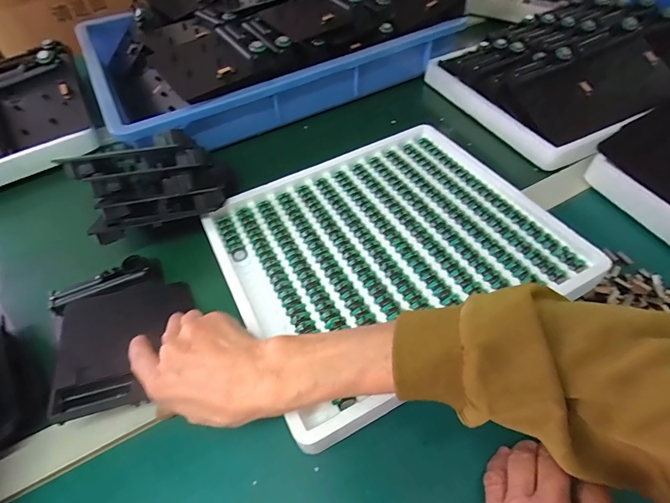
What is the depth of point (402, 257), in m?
0.38
